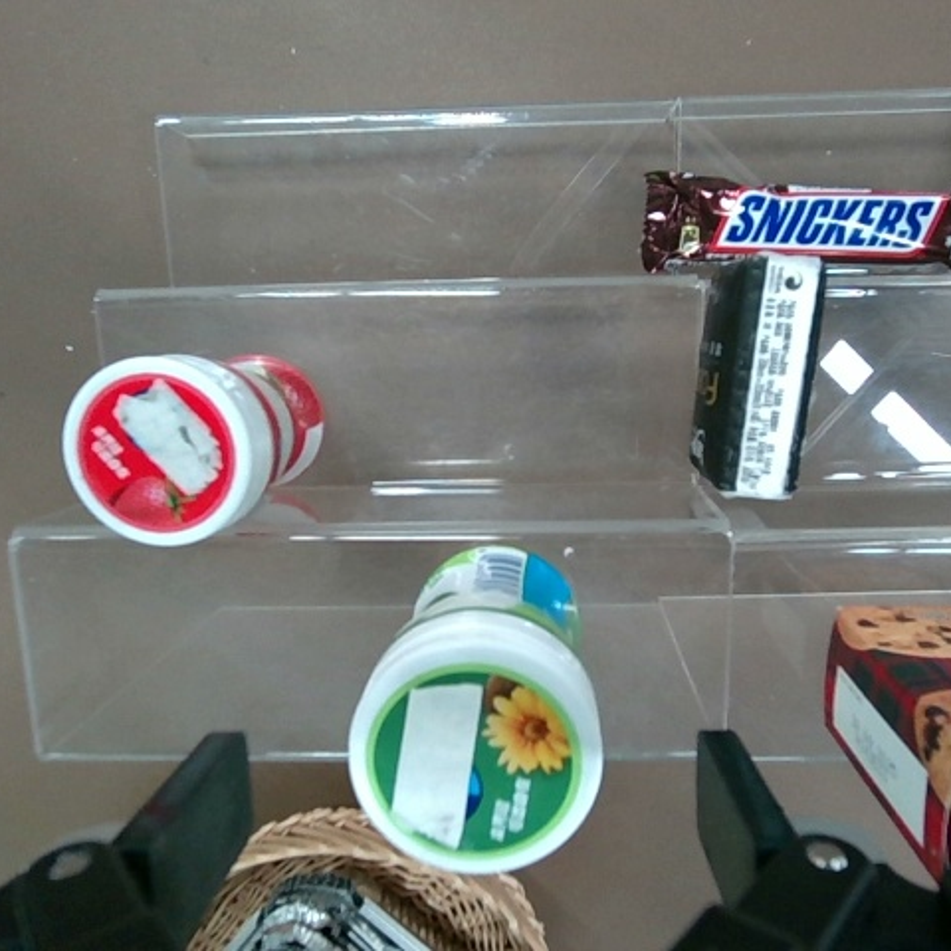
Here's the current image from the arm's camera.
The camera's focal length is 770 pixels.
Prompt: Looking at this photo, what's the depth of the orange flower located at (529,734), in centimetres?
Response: Somewhere near 15.9 centimetres.

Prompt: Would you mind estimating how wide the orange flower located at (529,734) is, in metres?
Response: Looks like 0.013 metres.

